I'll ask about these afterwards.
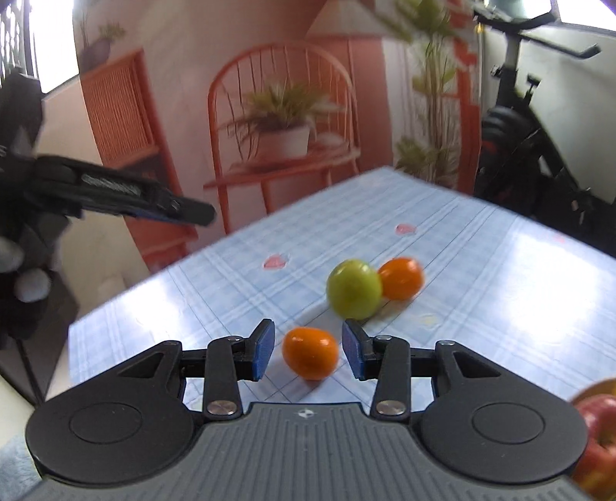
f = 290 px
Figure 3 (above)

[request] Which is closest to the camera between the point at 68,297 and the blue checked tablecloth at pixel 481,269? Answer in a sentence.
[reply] The nearer to the camera, of the point at 68,297 and the blue checked tablecloth at pixel 481,269, is the blue checked tablecloth at pixel 481,269.
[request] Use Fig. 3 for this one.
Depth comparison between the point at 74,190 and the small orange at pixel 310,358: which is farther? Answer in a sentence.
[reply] Between the point at 74,190 and the small orange at pixel 310,358, the one lying at greater depth is the small orange at pixel 310,358.
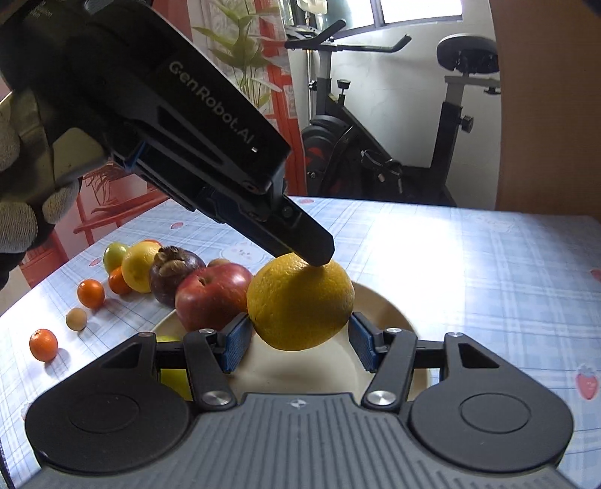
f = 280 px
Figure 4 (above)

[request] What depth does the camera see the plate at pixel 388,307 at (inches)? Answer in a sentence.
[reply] The plate at pixel 388,307 appears at a camera distance of 6.9 inches.
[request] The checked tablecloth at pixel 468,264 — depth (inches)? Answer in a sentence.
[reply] The camera depth at the checked tablecloth at pixel 468,264 is 9.6 inches.
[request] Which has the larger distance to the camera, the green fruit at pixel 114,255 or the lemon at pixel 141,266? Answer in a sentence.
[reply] Depth comparison of the green fruit at pixel 114,255 and the lemon at pixel 141,266: the farther is the green fruit.
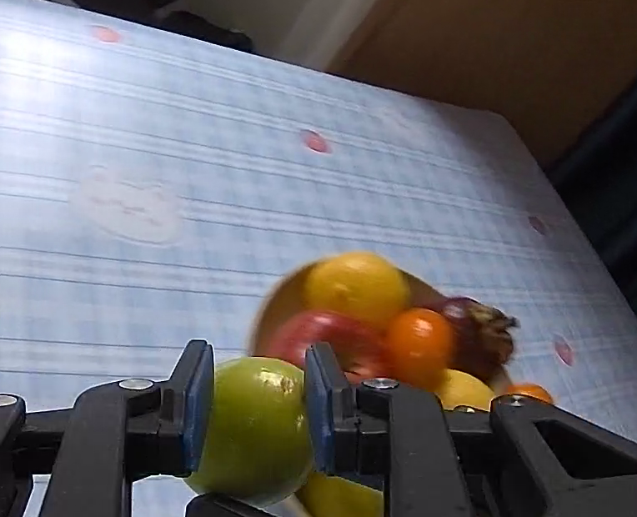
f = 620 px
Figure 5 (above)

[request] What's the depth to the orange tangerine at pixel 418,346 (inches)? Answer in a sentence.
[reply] From the viewpoint of this photo, the orange tangerine at pixel 418,346 is 11.3 inches away.
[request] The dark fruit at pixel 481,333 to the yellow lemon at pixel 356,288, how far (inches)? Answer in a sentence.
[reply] The 3D distance between the dark fruit at pixel 481,333 and the yellow lemon at pixel 356,288 comes to 3.4 inches.
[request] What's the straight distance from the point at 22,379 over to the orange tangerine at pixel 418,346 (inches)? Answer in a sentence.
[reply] The straight-line distance between the point at 22,379 and the orange tangerine at pixel 418,346 is 6.9 inches.
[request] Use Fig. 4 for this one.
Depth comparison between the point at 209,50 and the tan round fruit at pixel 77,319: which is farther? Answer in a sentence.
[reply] Ranking the point at 209,50 and the tan round fruit at pixel 77,319 by depth, the farther comes out as the point at 209,50.
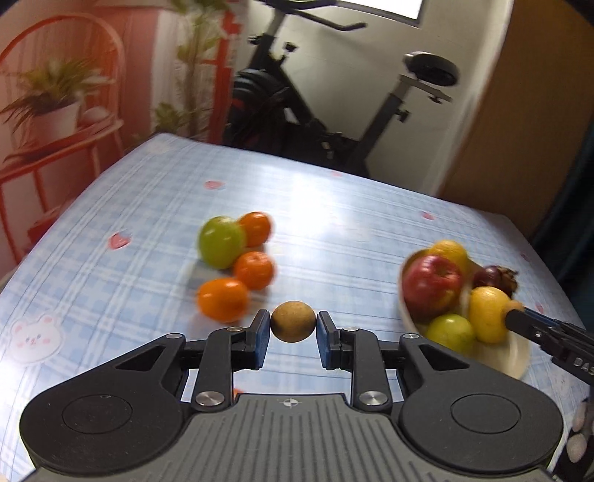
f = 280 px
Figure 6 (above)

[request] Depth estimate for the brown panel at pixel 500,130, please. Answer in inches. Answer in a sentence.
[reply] In this image, the depth of the brown panel at pixel 500,130 is roughly 19.2 inches.
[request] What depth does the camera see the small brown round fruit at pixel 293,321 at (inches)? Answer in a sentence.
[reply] The camera is separated from the small brown round fruit at pixel 293,321 by 5.2 inches.
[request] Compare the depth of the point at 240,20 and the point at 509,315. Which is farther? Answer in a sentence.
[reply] Of the point at 240,20 and the point at 509,315, the one farther from the camera is the point at 240,20.
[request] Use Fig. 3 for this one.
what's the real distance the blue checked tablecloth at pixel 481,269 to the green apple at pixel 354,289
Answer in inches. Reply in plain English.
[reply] Straight-line distance, the blue checked tablecloth at pixel 481,269 to the green apple at pixel 354,289: 5.8 inches.
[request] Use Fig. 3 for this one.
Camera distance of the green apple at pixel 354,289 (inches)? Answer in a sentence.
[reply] The green apple at pixel 354,289 appears at a camera distance of 8.1 inches.
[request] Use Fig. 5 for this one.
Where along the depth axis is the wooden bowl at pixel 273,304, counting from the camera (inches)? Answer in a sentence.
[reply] The z-distance from the camera to the wooden bowl at pixel 273,304 is 12.8 inches.
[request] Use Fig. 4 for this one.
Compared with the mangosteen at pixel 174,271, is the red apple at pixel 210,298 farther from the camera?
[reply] no
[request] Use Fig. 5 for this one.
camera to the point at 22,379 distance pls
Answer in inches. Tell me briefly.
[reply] The depth of the point at 22,379 is 9.1 inches.
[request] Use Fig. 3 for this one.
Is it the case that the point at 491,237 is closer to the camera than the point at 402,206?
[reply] yes
